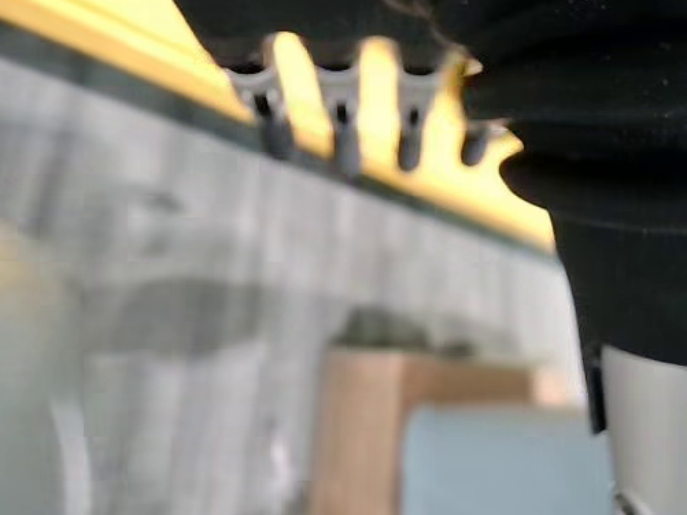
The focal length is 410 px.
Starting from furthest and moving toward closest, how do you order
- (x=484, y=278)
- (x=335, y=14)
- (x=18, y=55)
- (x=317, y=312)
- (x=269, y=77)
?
1. (x=484, y=278)
2. (x=317, y=312)
3. (x=18, y=55)
4. (x=269, y=77)
5. (x=335, y=14)

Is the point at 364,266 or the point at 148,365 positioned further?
the point at 364,266

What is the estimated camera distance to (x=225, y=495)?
0.52 m

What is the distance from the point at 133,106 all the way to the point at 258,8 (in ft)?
1.71

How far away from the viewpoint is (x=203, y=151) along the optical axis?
56.5 cm

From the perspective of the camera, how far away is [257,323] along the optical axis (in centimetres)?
57.2

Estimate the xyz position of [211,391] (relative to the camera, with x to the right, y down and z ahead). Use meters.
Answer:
(-0.164, 0.168, 0.529)

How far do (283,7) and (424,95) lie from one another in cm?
5.3

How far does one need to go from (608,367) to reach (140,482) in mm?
537

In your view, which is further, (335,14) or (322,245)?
(322,245)

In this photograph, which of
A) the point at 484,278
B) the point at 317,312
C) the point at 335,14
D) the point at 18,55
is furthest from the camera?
the point at 484,278

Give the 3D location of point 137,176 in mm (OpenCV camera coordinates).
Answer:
(-250, -99, 517)

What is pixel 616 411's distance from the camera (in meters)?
0.07

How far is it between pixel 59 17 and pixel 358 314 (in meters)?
0.50

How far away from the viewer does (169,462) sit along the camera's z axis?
1.615 ft

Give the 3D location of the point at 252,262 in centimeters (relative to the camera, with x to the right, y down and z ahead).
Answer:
(-12.5, 0.7, 58.2)

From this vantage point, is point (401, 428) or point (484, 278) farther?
point (484, 278)

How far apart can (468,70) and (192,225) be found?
0.49m

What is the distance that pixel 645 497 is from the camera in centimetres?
7.1

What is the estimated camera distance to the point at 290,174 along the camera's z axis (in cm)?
63.1

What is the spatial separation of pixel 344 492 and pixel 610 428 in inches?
20.04

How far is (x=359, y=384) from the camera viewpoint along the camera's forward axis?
0.53 metres

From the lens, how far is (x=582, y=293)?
0.07 m
